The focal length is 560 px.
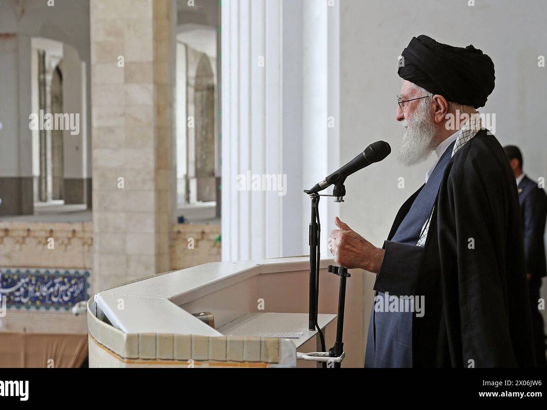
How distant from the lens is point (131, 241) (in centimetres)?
607

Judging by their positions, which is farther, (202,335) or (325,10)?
(325,10)

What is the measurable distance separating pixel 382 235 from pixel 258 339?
5.86ft

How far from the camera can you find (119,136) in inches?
237

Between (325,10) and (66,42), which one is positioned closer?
(325,10)

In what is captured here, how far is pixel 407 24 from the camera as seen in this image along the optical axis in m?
2.63

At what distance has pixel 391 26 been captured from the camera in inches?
104

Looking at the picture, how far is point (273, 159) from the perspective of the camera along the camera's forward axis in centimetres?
289

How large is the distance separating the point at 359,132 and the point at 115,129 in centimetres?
399

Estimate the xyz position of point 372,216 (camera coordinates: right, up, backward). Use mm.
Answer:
(463, -56, -2649)

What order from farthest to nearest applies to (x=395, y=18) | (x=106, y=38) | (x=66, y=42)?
(x=66, y=42) > (x=106, y=38) > (x=395, y=18)

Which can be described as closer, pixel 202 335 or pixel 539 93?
pixel 202 335

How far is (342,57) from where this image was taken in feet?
8.69

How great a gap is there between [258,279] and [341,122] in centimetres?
104

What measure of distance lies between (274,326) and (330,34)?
5.44 feet

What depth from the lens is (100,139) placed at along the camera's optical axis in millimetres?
6016

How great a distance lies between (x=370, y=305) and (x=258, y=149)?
0.97 m

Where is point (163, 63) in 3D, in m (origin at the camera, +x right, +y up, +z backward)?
(-1.18, 1.52, -6.01)

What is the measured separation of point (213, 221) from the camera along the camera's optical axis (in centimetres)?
660

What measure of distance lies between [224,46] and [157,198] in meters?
3.33

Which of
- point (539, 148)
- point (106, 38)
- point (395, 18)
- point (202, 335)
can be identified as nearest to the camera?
point (202, 335)

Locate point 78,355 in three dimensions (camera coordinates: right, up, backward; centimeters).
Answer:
(-203, -156, -581)

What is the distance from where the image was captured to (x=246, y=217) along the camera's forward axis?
2906mm
